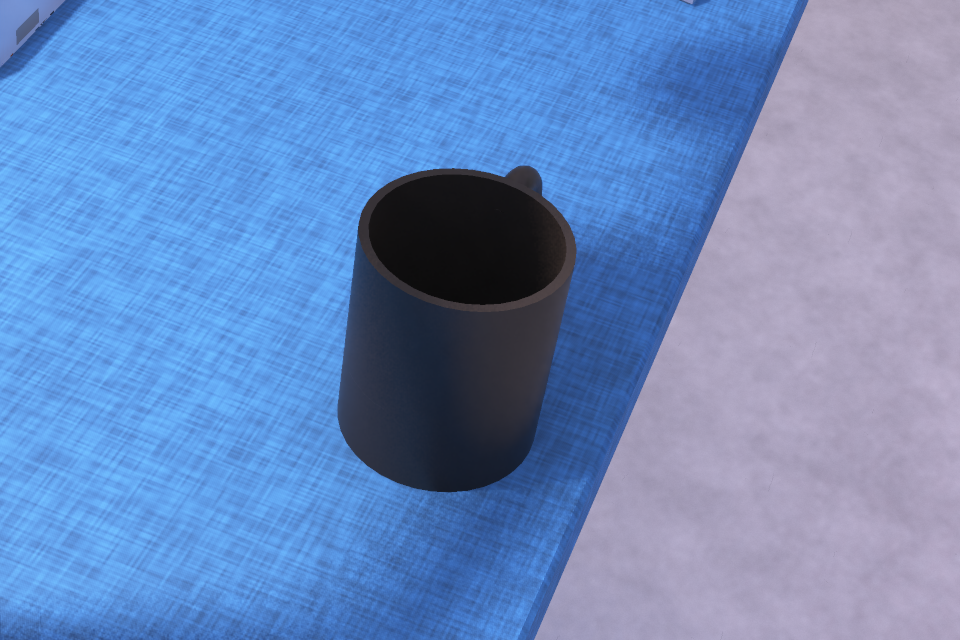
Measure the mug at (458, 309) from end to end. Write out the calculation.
Real size ≈ 10.0 cm
Endpoints: (438, 491), (475, 170)
Size in pixels = √((475 - 438)² + (491 - 170)²) = 323 px
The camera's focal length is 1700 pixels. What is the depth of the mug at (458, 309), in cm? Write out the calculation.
Distance = focal length · real size / size in pixels = 1700 · 10.0 / 323 = 52.6 cm
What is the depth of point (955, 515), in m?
1.411
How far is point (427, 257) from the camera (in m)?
0.545
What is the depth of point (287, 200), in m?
0.624
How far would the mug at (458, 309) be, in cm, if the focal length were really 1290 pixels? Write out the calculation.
Distance = focal length · real size / size in pixels = 1290 · 10.0 / 323 = 39.9 cm
